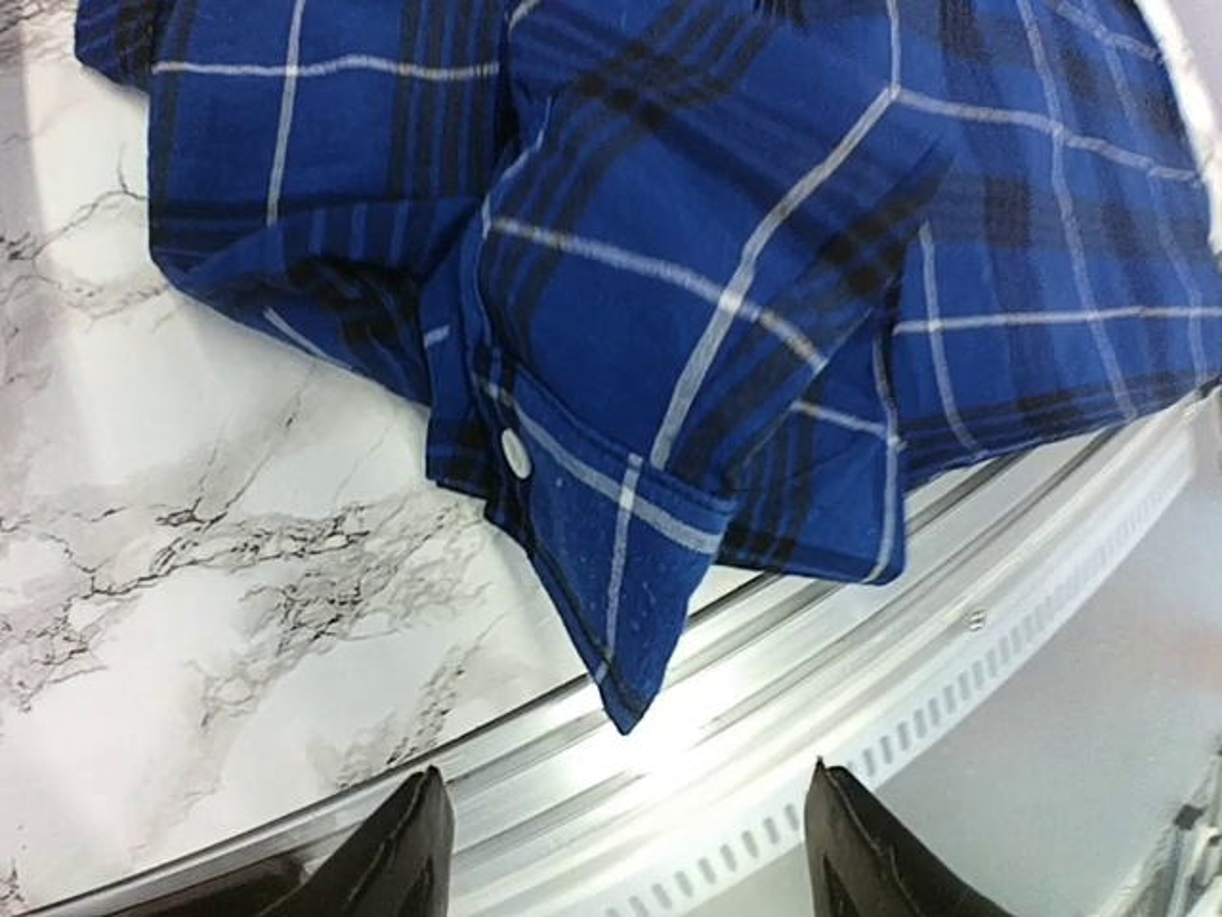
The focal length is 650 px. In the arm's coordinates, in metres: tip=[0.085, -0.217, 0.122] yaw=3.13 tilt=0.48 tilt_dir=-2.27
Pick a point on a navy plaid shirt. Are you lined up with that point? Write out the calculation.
Navy plaid shirt: at (715, 272)
Going straight down, the gripper lands at: (516, 614)
Error right in the picture ≈ 0.027 m
Error up in the picture ≈ 0.088 m
Picture right, in the arm's axes = (cos(yaw), sin(yaw)) = (cos(3.13), sin(3.13)) = (-1.000, 0.012)
Picture up, in the arm's axes = (-sin(yaw), cos(yaw)) = (-0.012, -1.000)
Move = error right × picture right + error up × picture up = 0.027 × (-1.000, 0.012) + 0.088 × (-0.012, -1.000) = (-0.028, -0.088) m
Target = tip + move = (0.085, -0.217) + (-0.028, -0.088) = (0.057, -0.305) m
Length of the move = √((-0.028)² + (-0.088)²) = 0.092 m
Lined up (within 0.02 m)? 0.092 ≥ 0.02, so no
